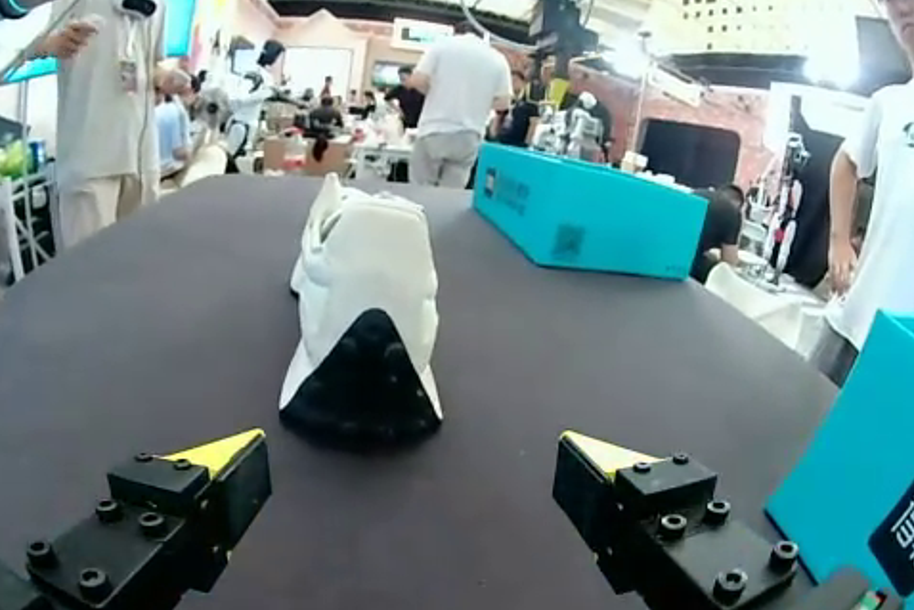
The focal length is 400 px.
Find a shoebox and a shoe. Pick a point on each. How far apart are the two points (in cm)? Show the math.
Shoebox: pixel (570, 213), depth ≈ 49.2 cm
Shoe: pixel (358, 391), depth ≈ 19.0 cm
Gap across the image ≈ 27.7 cm
Depth gap = 49.2 - 19.0 = 30.2 cm
Distance = √(gap across the image² + depth gap²) = √(27.7² + 30.2²) = 41.0 cm
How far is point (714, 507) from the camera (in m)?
0.055
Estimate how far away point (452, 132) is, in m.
2.178
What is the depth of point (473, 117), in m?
2.129
